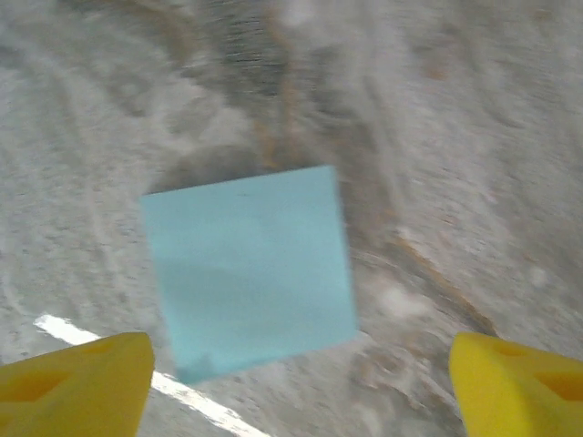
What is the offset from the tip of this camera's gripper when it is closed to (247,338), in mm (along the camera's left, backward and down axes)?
(21, -52, 13)

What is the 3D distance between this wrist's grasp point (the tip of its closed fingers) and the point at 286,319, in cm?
5.6

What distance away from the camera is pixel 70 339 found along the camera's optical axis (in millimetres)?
144

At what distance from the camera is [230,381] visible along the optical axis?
16.0cm

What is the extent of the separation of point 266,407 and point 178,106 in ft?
0.456

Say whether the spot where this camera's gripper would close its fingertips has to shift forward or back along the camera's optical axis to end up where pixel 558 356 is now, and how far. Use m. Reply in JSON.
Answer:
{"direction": "back", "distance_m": 0.018}

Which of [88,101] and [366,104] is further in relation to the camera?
[366,104]

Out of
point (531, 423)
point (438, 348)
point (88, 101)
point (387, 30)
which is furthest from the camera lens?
point (438, 348)

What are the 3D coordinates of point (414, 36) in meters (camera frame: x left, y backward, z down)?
(-0.053, -0.158, -0.081)

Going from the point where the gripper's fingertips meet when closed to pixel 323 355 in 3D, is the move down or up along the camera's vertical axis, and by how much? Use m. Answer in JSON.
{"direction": "down", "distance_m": 0.029}

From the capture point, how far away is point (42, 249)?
0.138m

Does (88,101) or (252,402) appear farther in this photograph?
(252,402)

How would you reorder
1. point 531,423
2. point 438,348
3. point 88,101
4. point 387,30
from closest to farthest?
point 531,423 < point 88,101 < point 387,30 < point 438,348

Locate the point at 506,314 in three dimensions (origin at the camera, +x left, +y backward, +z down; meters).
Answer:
(-0.111, -0.187, 0.051)

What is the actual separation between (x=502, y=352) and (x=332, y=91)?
0.118 metres

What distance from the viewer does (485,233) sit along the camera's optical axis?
17.8 cm

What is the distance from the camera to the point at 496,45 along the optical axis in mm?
167

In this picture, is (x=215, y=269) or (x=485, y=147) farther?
(x=485, y=147)

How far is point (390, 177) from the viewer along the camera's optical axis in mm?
164

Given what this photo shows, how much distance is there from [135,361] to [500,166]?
6.97 inches

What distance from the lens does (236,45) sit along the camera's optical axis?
14.3 cm

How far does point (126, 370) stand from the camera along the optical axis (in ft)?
0.265

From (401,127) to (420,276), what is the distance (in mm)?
71

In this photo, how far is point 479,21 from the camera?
0.536ft

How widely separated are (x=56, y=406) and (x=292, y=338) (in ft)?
0.328

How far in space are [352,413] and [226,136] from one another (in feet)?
0.476

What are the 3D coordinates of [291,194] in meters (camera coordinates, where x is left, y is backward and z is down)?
(0.002, -0.144, -0.010)
